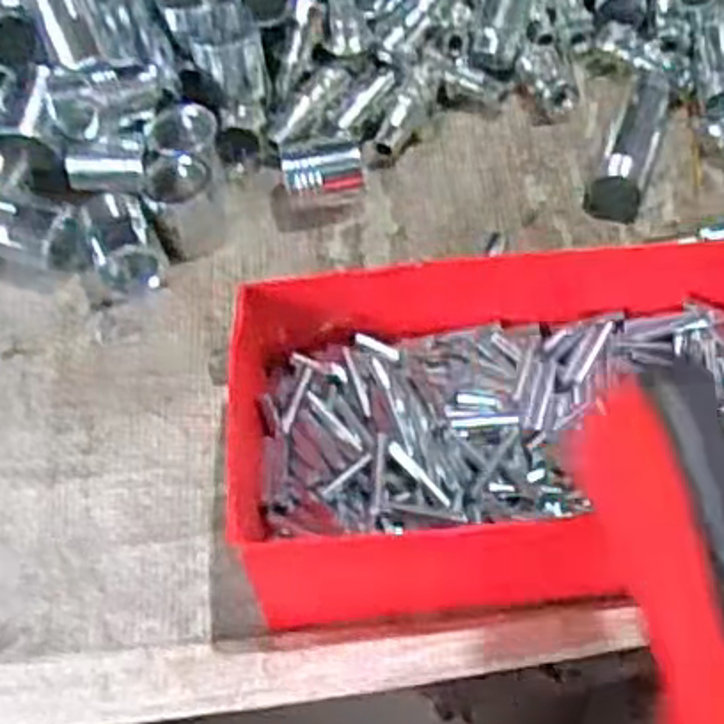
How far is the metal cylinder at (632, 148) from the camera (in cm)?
45.9
